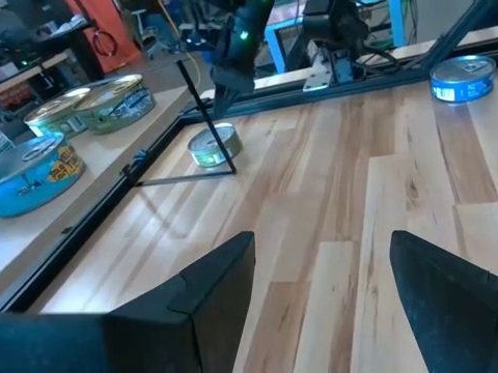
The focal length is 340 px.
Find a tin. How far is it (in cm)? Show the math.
Position in the image: (118, 103)
Endpoints: (81, 120), (148, 90)
Size in the image = sqrt((148 - 81)**2 + (120 - 90)**2) = 73 px
Physical size ~ 8.1 cm
Distance from the camera = focal length * physical size / size in the image = 340 * 8.1 / 73 = 37.7 cm
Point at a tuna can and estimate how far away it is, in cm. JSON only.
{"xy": [30, 174], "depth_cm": 27.1}
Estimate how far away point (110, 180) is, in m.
0.308
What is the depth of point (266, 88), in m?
0.695
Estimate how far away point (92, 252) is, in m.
0.468
